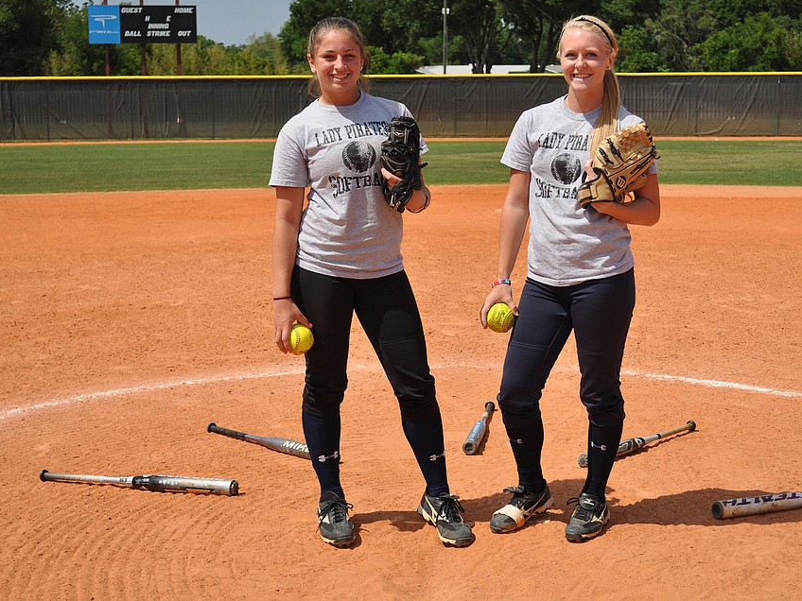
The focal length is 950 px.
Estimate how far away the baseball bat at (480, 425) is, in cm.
486.7
